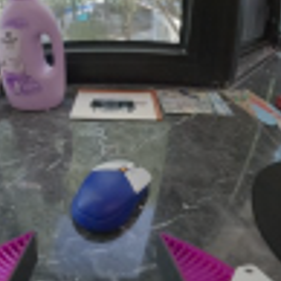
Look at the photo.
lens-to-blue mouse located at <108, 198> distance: 9.8 inches
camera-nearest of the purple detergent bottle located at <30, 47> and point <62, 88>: the purple detergent bottle located at <30, 47>
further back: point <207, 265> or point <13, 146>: point <13, 146>
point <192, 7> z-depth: 17.7 inches
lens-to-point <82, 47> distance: 20.0 inches
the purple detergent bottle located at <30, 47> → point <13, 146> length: 6.8 inches
